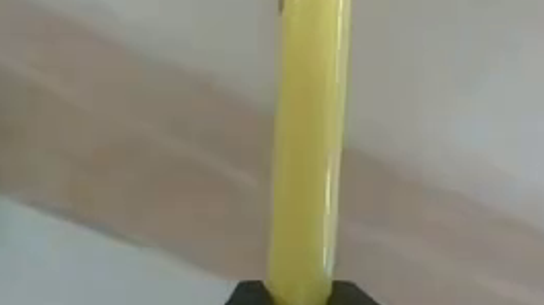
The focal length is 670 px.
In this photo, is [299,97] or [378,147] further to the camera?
[378,147]

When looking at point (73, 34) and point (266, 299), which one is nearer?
point (266, 299)

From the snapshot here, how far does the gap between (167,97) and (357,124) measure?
0.039 m

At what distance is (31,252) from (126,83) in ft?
0.137

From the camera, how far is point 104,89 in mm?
131

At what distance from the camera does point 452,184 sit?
0.146 m

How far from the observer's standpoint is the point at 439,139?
0.468ft

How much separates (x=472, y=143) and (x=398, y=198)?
0.019 meters

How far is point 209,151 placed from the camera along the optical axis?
137 millimetres

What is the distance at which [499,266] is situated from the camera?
15.3 centimetres

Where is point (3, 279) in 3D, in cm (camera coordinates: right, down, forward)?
(-5.8, 2.7, 13.9)

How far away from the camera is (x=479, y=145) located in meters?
0.144

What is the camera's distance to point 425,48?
13.7cm

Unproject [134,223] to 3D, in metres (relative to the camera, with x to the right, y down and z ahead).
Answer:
(-0.029, 0.015, 0.139)

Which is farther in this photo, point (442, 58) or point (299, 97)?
point (442, 58)

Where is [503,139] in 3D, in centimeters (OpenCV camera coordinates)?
(4.9, -0.3, 14.5)

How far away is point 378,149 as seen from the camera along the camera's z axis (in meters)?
0.142

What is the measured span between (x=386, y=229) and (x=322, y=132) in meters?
0.061

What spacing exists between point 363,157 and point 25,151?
7.0cm

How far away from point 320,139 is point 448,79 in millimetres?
57

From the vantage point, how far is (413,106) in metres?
0.140
